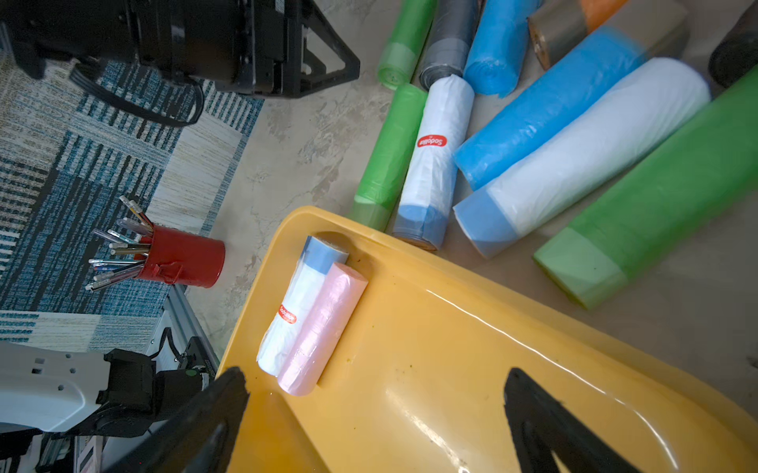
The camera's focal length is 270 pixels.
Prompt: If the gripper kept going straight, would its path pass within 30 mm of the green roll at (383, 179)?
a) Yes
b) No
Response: a)

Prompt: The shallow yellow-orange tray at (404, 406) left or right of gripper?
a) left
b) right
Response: b)

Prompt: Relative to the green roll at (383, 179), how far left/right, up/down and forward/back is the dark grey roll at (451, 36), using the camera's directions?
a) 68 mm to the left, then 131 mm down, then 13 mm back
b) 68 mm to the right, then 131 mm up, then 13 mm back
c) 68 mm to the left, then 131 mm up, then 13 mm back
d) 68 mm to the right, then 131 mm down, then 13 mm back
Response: b)

